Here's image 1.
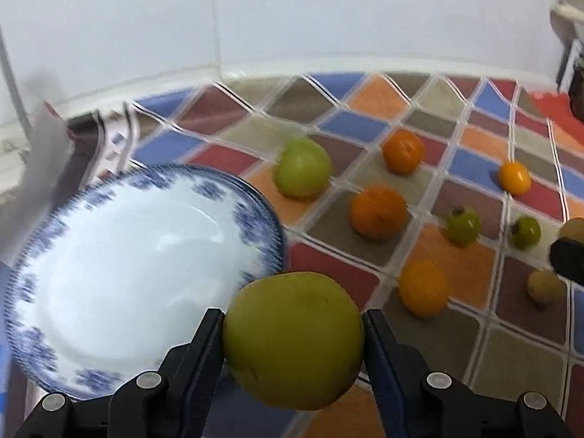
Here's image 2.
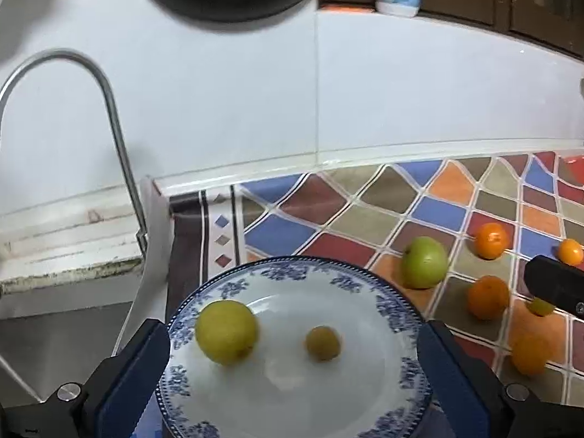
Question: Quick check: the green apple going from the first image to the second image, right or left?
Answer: right

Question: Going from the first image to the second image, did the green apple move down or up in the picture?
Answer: down

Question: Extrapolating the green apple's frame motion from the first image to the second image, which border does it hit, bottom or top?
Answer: bottom

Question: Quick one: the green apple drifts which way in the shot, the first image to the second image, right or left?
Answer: right

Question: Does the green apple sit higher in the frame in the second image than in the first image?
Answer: no

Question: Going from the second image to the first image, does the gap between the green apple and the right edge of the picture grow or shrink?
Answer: grow

